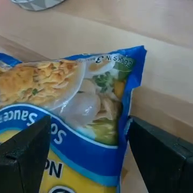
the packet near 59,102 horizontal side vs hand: left
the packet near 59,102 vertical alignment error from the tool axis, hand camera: 0.6 in up
